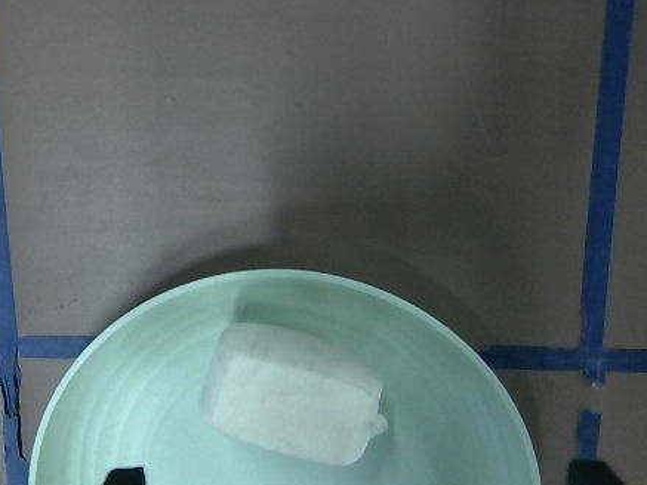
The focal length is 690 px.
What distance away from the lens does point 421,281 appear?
27.2 centimetres

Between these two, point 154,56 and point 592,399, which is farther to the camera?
point 592,399

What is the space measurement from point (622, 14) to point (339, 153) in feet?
0.371

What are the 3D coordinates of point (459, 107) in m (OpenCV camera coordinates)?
(0.051, -0.051, 0.259)

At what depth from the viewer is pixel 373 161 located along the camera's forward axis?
0.263 meters

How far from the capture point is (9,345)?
0.281 m

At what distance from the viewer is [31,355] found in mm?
282

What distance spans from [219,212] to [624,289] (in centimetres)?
16.0

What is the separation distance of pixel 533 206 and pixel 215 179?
123 millimetres

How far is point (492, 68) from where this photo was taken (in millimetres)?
256

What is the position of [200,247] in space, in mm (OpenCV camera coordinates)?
(-49, 2, 271)

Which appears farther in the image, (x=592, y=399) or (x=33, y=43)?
(x=592, y=399)

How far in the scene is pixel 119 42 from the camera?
0.841 ft

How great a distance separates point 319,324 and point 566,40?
0.460 feet

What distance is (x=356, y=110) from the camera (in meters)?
0.260

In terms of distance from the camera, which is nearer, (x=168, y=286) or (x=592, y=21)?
(x=592, y=21)

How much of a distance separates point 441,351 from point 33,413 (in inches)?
6.79

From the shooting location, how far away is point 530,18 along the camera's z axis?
25.2 centimetres

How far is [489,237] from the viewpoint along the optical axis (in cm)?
26.8

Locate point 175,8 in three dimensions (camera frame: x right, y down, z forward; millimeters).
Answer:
(-55, -88, 254)
